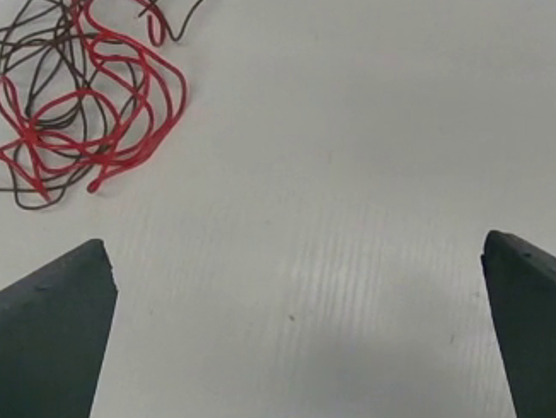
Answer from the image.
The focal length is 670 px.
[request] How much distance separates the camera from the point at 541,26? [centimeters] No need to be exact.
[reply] 34 cm
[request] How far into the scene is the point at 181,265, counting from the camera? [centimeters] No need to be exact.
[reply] 35 cm
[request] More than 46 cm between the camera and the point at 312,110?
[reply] no
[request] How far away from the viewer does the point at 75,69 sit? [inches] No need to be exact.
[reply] 15 in
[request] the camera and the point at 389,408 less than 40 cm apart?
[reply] yes
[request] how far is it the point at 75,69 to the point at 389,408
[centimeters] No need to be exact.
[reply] 25 cm
